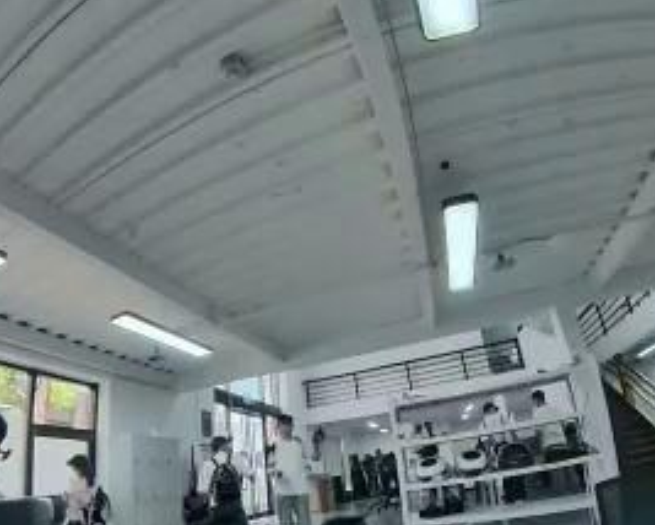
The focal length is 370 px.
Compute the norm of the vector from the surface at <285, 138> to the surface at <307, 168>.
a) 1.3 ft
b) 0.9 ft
b)
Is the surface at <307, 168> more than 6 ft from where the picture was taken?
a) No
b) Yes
b)
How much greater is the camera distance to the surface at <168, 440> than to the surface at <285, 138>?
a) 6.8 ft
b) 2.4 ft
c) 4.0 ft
a)
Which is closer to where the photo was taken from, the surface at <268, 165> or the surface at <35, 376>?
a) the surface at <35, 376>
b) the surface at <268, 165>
b)
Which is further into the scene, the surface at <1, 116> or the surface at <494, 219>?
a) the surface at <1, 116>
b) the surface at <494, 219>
b)
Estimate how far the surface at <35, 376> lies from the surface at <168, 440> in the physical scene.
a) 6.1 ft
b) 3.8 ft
a)
